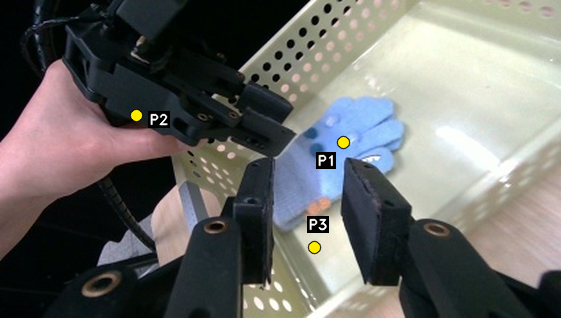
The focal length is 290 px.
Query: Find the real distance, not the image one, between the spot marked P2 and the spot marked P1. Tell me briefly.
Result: About 156 millimeters apart.
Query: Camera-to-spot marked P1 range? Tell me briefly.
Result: Close to 241 millimeters.
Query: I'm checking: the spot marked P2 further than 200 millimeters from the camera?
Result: No
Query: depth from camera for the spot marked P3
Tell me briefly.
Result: Around 235 millimeters.
